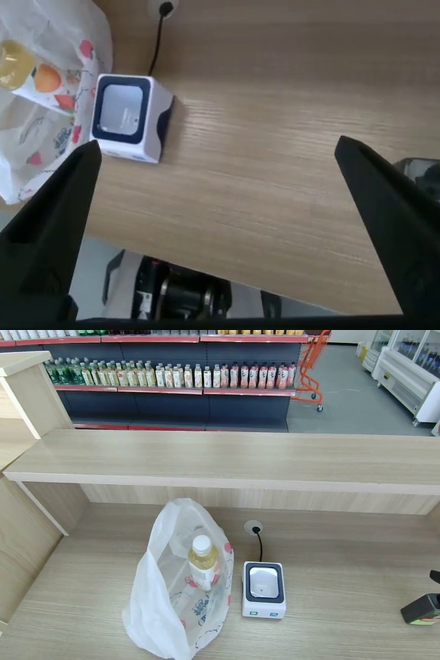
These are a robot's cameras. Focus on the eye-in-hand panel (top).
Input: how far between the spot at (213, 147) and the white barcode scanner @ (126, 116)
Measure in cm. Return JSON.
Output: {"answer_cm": 12.9}
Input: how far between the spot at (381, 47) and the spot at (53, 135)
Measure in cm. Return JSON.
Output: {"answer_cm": 51.5}
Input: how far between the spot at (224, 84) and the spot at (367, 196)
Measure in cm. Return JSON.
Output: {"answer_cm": 36.1}
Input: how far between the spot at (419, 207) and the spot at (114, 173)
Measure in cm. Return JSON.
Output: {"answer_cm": 43.1}
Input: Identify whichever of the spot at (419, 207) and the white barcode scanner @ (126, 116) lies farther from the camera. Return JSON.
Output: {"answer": "white barcode scanner @ (126, 116)"}
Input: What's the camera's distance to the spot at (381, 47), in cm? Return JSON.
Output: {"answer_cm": 40.0}
